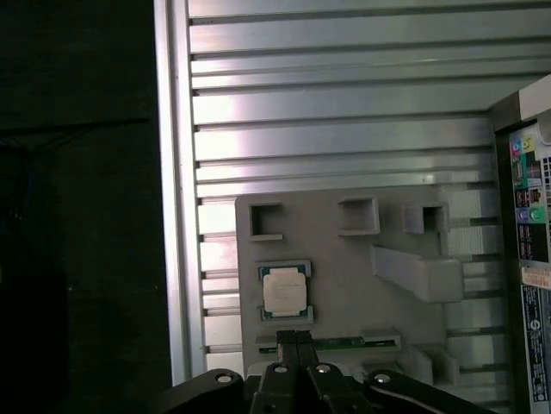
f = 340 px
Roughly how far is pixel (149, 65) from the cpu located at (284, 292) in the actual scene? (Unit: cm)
Roughly 115.5 cm.
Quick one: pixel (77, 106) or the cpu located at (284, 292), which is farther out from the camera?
That would be pixel (77, 106).
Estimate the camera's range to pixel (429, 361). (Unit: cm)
32.3 cm from the camera.
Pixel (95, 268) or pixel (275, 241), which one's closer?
Pixel (275, 241), I think.
